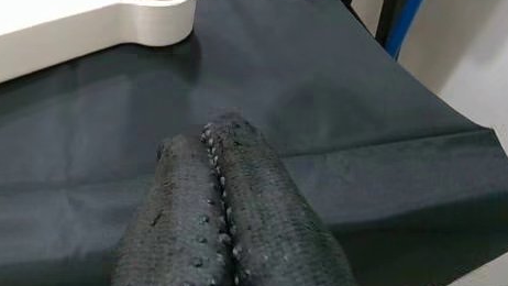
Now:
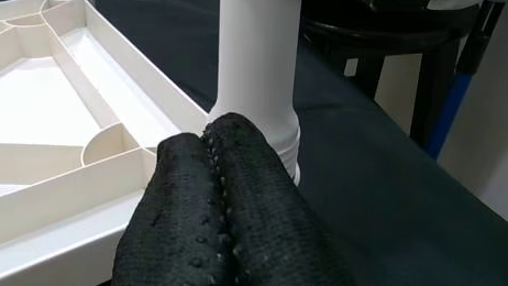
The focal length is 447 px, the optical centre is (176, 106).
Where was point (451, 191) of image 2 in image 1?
[369, 47]
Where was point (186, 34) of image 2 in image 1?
out of view
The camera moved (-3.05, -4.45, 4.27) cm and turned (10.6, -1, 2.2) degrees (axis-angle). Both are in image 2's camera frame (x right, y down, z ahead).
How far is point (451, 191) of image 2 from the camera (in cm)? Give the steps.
Match in image 1: (369, 47)
Lens distortion: small
Without the rotation = (369, 47) rotated by (-10.6, 1, -2.2) degrees = (376, 122)
Parallax in x = 376 - 451 = -75 px
Pixels from centre = 376 - 176 = 200 px
Depth = (focal length × move right - pixels from centre × move ahead) / parallax = (447 × (-3.05) - 200 × 4.27) / (-75) = (-1363.35 - 854) / (-75) = -2217.35 / (-75) = 29.6 cm
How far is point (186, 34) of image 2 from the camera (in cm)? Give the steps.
Match in image 1: out of view, so can't triangulate
Depth by eye ≈ 49.4 cm
